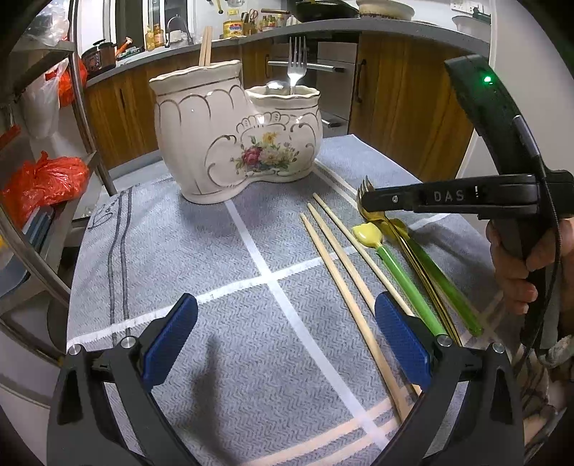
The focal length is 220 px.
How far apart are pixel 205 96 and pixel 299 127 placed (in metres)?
0.091

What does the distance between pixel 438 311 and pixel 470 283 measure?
0.184 feet

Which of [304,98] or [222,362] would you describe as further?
[304,98]

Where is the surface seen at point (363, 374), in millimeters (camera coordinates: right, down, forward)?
(47, 83, 107)

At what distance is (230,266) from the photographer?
16.3 centimetres

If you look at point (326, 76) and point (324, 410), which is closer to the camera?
point (324, 410)

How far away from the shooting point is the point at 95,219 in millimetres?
198

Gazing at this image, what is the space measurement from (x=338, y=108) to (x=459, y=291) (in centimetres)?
72.5

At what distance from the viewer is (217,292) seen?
14.7 cm

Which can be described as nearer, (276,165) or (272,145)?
(272,145)

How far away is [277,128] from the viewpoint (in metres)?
0.186

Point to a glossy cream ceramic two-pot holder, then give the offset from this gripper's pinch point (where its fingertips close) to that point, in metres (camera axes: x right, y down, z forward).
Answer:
[244,143], offset (-0.035, -0.116, 0.052)

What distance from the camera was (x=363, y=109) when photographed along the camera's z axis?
1.882ft

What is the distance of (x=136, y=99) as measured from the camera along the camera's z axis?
97.0cm

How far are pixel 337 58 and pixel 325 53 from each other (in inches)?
2.72

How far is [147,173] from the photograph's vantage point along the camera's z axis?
125.8 centimetres

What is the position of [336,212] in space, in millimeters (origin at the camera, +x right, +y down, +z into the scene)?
(50, -21, 206)

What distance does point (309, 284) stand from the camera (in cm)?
15.3
